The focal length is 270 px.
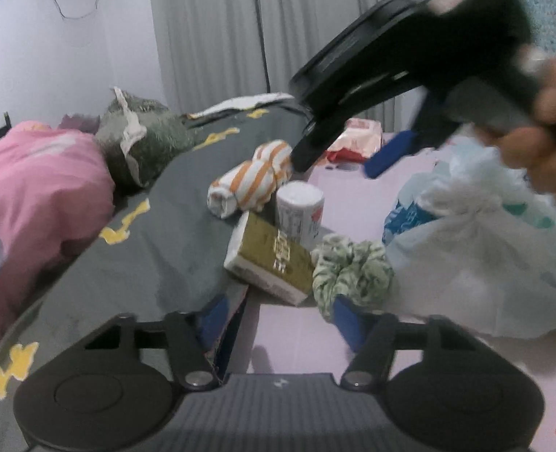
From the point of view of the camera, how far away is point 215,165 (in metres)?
0.304

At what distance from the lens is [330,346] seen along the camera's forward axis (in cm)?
19.2

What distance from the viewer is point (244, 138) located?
0.365 meters

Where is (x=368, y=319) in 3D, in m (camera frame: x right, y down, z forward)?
(0.035, 0.036, 0.096)

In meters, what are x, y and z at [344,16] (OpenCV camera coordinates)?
(0.539, -1.740, 1.692)

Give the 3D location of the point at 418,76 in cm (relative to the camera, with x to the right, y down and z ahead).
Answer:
(6.7, -7.2, 10.3)

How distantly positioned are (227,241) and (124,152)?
23.2cm

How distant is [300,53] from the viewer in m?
1.993

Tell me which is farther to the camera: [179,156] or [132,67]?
[132,67]

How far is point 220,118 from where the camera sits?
731 millimetres

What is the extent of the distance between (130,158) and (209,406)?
0.390 m

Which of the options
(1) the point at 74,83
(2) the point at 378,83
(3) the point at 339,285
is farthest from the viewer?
(1) the point at 74,83

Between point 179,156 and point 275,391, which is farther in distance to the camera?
point 179,156

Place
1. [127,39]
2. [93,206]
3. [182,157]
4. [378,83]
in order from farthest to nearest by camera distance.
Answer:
[127,39] > [182,157] > [93,206] > [378,83]

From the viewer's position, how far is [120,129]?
366 millimetres

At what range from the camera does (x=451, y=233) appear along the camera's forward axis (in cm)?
18.9

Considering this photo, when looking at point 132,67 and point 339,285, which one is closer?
point 339,285

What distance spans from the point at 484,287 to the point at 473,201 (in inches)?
3.17

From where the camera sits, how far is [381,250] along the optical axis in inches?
9.32

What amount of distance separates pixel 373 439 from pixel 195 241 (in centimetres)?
19.6

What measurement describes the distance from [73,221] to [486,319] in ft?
1.380

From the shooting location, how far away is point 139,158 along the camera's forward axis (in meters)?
0.380

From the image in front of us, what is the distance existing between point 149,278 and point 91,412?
0.146m
